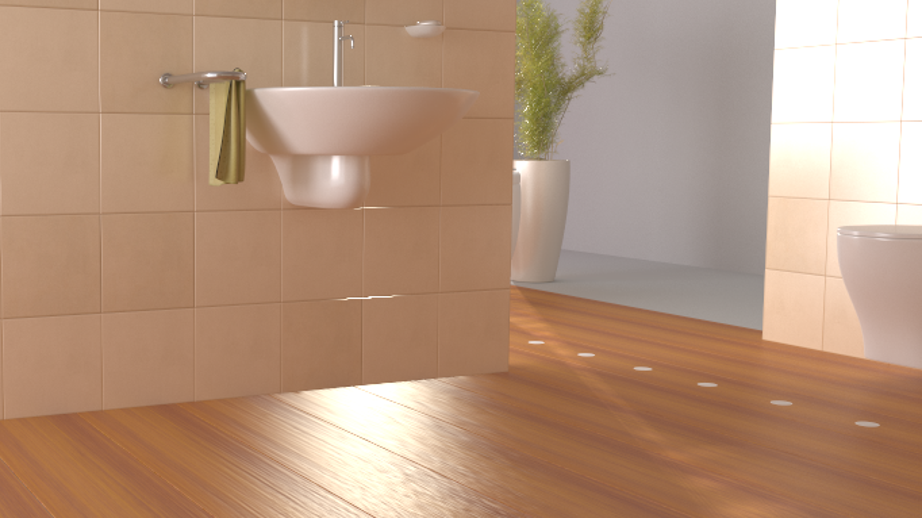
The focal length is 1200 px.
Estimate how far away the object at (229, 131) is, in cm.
315.2
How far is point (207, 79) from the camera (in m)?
3.098
